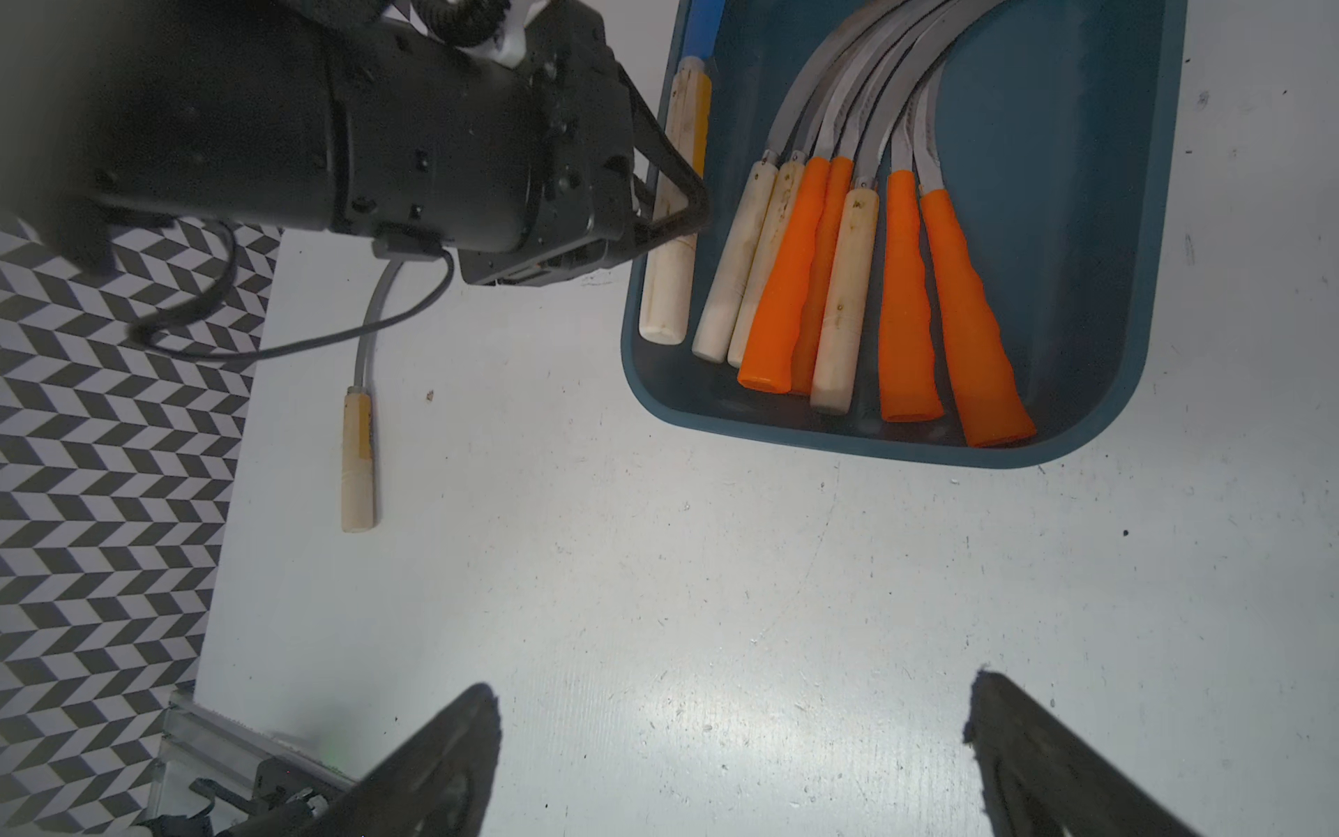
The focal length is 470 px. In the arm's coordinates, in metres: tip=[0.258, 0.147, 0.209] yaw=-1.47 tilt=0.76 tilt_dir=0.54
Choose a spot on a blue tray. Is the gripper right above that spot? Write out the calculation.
Blue tray: pixel (1062, 77)
Spot straight below the gripper: (823, 593)
Error right in the picture ~ 0.144 m
Error up in the picture ~ 0.262 m
Picture right, in the arm's axes = (cos(yaw), sin(yaw)) = (cos(-1.47), sin(-1.47)) = (0.101, -0.995)
Picture up, in the arm's axes = (-sin(yaw), cos(yaw)) = (0.995, 0.101)
Move = error right * picture right + error up * picture up = 0.144 * (0.101, -0.995) + 0.262 * (0.995, 0.101) = (0.275, -0.117) m
Goal = tip + move = (0.258, 0.147) + (0.275, -0.117) = (0.533, 0.030) m
Length of the move = sqrt(0.275**2 + (-0.117)**2) = 0.299 m
Lined up (within 0.02 m)? 0.299 >= 0.02, so no
